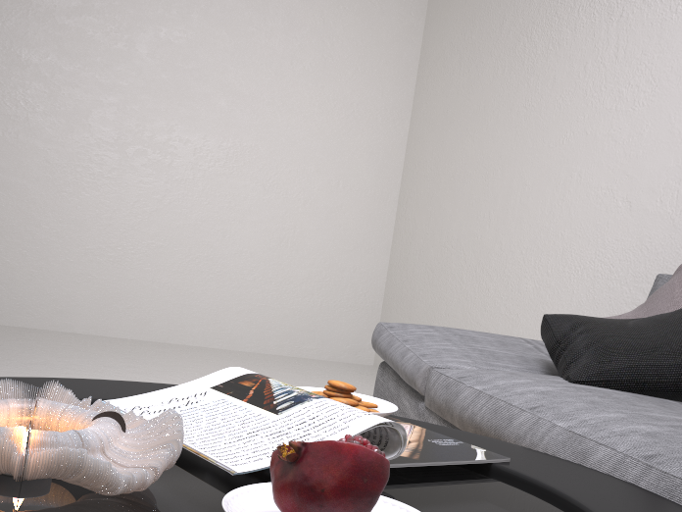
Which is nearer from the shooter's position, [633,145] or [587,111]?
[633,145]

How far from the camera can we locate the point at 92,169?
5.32 m

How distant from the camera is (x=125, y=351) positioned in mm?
4826

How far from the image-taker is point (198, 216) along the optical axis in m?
5.50

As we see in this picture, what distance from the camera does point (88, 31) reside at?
17.3 ft

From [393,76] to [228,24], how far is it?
44.7 inches

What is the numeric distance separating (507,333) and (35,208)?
290cm

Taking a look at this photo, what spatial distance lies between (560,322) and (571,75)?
208 cm

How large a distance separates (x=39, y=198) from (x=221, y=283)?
46.8 inches

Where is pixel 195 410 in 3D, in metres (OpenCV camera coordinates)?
(-0.16, 0.17, 0.98)

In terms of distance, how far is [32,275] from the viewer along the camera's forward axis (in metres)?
5.25

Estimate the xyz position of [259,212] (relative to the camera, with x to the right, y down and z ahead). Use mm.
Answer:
(-522, -280, 5606)

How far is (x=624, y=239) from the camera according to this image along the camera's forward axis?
3302 mm

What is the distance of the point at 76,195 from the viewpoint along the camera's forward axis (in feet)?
17.4

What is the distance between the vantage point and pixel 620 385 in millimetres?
1821

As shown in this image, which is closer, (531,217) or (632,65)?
(632,65)

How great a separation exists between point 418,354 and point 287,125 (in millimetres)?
3696

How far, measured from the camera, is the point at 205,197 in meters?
5.51

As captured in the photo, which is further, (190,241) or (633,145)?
(190,241)

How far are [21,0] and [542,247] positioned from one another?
11.1ft

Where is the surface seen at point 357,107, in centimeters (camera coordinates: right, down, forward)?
(11, -99, 576)

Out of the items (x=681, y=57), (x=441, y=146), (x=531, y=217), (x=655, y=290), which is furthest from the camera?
(x=441, y=146)

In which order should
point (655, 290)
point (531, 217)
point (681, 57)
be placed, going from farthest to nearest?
point (531, 217) → point (681, 57) → point (655, 290)
